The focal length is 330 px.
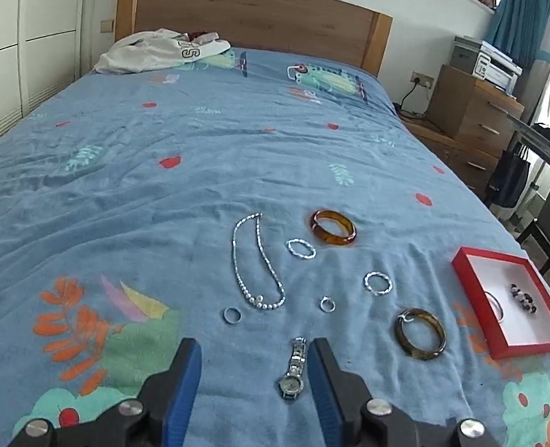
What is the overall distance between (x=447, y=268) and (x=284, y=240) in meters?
0.29

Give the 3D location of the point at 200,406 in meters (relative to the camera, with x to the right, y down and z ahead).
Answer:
(-0.068, 0.168, 0.259)

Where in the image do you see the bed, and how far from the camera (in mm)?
(154, 171), 539 mm

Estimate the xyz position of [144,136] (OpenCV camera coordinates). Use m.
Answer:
(-0.280, -0.196, 0.651)

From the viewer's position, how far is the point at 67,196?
44.5 centimetres

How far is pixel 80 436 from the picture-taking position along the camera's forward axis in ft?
0.19

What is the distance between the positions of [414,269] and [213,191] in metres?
0.34

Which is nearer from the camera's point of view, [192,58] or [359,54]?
[192,58]

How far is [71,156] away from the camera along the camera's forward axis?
1.800 feet

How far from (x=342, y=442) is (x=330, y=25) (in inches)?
78.16

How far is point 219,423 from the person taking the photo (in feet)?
0.82

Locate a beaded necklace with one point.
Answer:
[257, 265]

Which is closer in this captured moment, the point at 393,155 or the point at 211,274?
the point at 211,274

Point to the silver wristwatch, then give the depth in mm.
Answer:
(294,371), 310 mm

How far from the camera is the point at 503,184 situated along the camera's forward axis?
62.32 inches

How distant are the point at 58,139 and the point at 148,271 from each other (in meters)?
0.49

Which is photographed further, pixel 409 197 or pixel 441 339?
pixel 409 197

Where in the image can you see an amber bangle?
(333, 229)

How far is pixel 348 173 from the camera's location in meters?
0.70

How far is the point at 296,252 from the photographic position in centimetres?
44.6

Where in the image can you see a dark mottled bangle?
[420,334]

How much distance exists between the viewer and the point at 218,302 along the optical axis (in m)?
0.35

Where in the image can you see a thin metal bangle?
(494,306)
